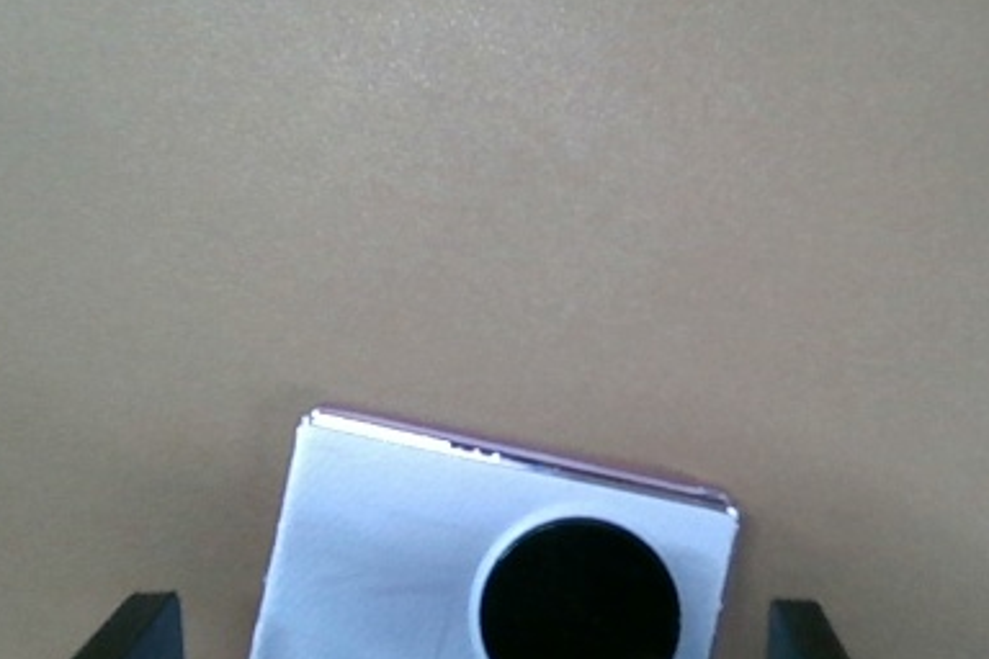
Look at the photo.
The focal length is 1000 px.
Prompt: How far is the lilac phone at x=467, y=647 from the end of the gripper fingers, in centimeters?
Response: approximately 0.7 cm

